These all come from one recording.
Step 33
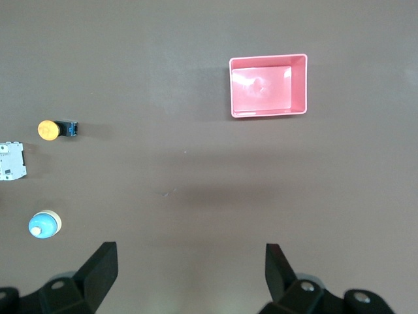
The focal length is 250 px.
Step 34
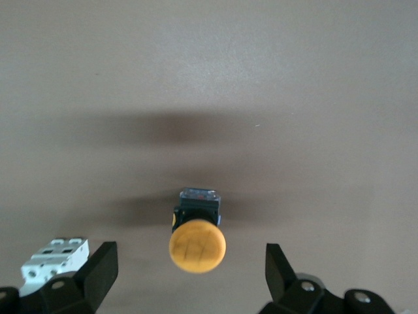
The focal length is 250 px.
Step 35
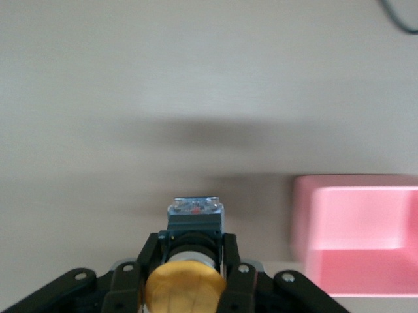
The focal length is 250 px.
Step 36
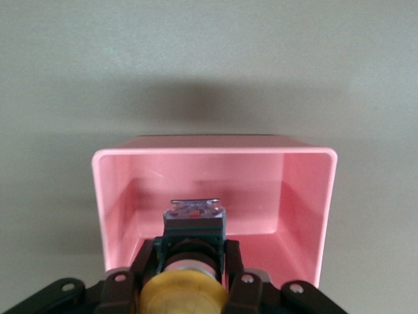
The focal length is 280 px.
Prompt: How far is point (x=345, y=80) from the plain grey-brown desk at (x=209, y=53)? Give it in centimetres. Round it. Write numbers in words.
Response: Eleven centimetres

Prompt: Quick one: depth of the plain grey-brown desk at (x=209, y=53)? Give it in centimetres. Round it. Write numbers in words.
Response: Twenty-one centimetres

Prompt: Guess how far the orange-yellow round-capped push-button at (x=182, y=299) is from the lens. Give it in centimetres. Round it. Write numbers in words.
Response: Eleven centimetres

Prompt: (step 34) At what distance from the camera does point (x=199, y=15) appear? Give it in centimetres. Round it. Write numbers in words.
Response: Twenty-one centimetres

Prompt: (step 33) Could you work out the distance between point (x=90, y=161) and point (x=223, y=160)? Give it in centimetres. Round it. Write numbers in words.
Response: Thirty centimetres

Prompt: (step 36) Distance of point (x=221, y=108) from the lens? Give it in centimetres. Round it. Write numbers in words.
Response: Twenty-three centimetres

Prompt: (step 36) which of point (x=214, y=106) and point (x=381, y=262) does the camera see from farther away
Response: Point (x=381, y=262)

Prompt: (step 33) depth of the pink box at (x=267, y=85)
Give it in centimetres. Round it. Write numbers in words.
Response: Fifty-four centimetres

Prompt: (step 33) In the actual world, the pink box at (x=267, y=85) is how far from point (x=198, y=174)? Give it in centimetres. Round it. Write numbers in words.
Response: Twenty-five centimetres

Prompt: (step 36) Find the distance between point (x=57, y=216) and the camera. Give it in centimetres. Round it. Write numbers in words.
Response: Twenty-four centimetres

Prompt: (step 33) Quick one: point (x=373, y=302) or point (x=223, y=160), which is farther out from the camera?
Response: Point (x=223, y=160)

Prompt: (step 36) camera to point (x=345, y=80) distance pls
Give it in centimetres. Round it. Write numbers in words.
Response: Twenty-three centimetres

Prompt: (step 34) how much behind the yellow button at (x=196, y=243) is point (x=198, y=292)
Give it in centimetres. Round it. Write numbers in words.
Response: Ten centimetres

